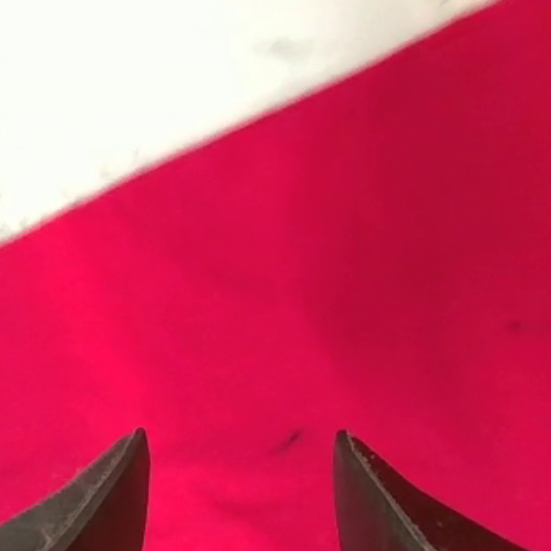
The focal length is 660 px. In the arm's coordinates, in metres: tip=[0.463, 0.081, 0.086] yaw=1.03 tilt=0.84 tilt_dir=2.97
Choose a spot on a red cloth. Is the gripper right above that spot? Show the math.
Red cloth: pixel (499, 257)
Going straight down, the gripper lands at: (321, 404)
Error right in the picture ≈ 0.053 m
Error up in the picture ≈ 0.045 m
Picture right, in the arm's axes = (cos(yaw), sin(yaw)) = (cos(1.03), sin(1.03)) = (0.515, 0.857)
Picture up, in the arm's axes = (-sin(yaw), cos(yaw)) = (-0.857, 0.515)
Move = error right · picture right + error up · picture up = 0.053 · (0.515, 0.857) + 0.045 · (-0.857, 0.515) = (-0.011, 0.069) m
Goal = tip + move = (0.463, 0.081) + (-0.011, 0.069) = (0.452, 0.150) m
Distance to move = √((-0.011)² + 0.069²) = 0.070 m
Lined up (within 0.02 m)? 0.070 ≥ 0.02, so no
